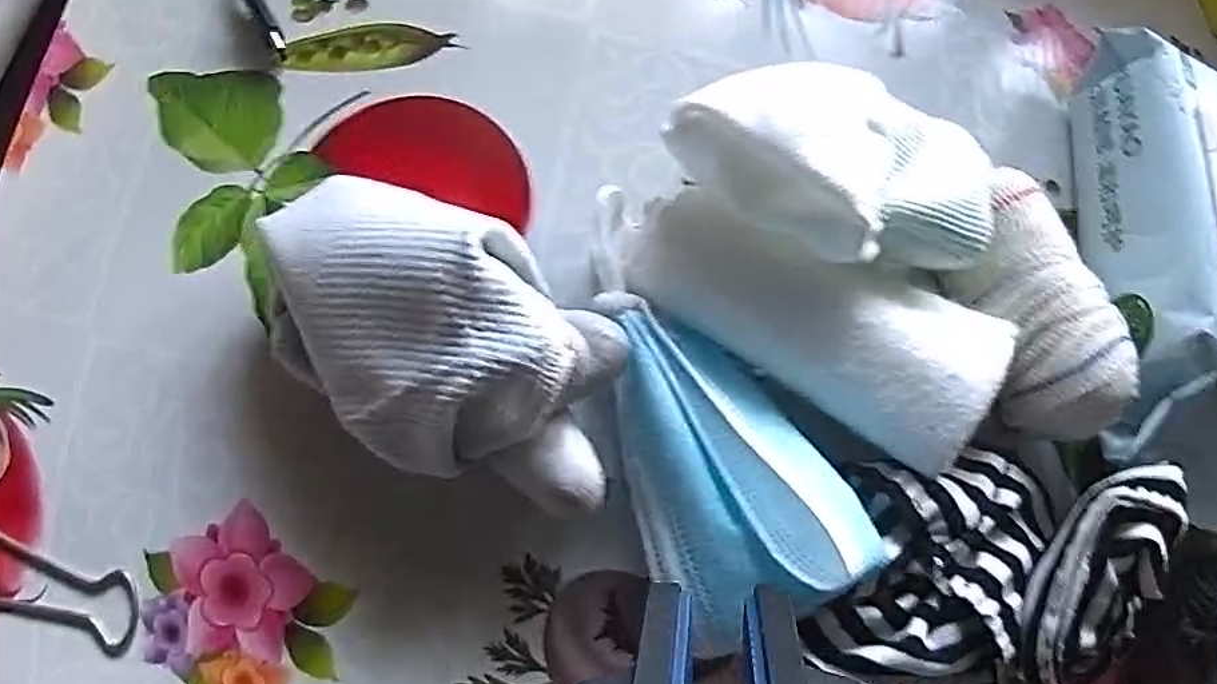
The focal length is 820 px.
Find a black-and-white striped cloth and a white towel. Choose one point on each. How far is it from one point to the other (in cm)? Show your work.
Black-and-white striped cloth: pixel (931, 623), depth: about 21.0 cm
White towel: pixel (902, 364), depth: about 20.4 cm
Offset in the image plane: about 7.0 cm
Depth offset = 21.0 - 20.4 = 0.6 cm
Straight-line distance = sqrt(offset in the image plane^2 + depth offset^2) = sqrt(7.0^2 + 0.6^2) = 7.0 cm
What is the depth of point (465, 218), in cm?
16.2
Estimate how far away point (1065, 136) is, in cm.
28.6
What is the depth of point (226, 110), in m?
0.20
